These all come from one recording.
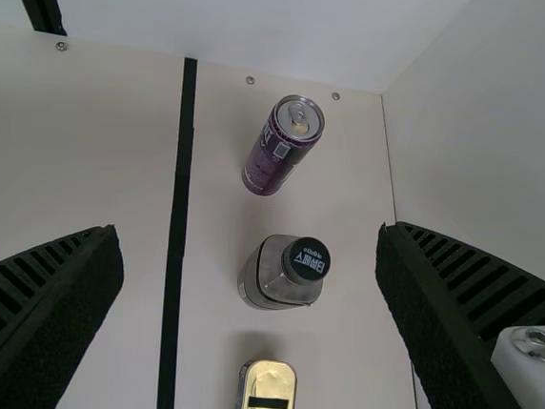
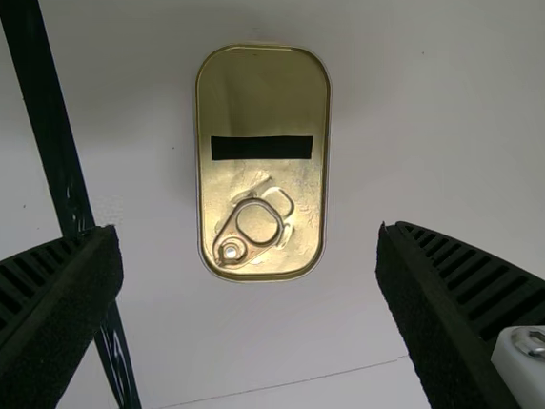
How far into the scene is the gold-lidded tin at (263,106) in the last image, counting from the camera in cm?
15.6 cm
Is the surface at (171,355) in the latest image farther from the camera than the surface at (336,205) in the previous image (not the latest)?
No
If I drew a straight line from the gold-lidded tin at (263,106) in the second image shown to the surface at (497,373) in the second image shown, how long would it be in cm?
12.5 cm
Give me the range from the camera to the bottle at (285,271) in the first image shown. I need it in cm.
31.9 cm
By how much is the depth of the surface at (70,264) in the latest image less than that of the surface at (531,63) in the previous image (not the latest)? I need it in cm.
28.1 cm
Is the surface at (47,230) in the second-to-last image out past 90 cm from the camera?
No
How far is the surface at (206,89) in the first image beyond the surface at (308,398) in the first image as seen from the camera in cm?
10.2 cm
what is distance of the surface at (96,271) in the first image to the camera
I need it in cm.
9.1 cm
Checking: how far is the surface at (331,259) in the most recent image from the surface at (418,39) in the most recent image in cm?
13.4 cm
